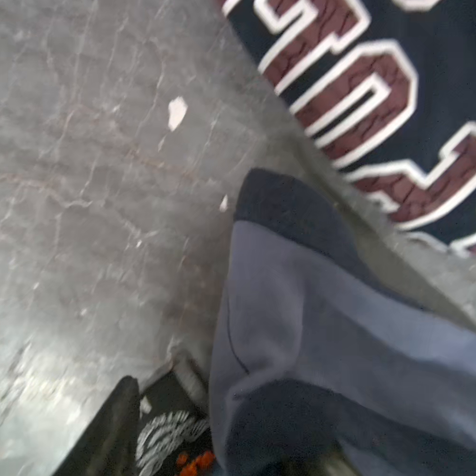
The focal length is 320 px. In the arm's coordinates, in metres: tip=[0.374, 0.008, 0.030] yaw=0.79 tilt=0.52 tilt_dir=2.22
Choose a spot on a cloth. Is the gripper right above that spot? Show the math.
Cloth: at (440, 59)
Going straight down, the gripper lands at: (197, 377)
Gap right in the picture ≈ 0.068 m
Gap up in the picture ≈ 0.094 m
Picture right, in the arm's axes = (cos(yaw), sin(yaw)) = (cos(0.79), sin(0.79)) = (0.704, 0.710)
Picture up, in the arm's axes = (-sin(yaw), cos(yaw)) = (-0.710, 0.704)
Move = gap right * picture right + gap up * picture up = 0.068 * (0.704, 0.710) + 0.094 * (-0.710, 0.704) = (-0.019, 0.114) m
Goal = tip + move = (0.374, 0.008) + (-0.019, 0.114) = (0.355, 0.122) m
Length of the move = sqrt((-0.019)^2 + 0.114^2) = 0.116 m
Lined up (within 0.02 m)? 0.116 >= 0.02, so no
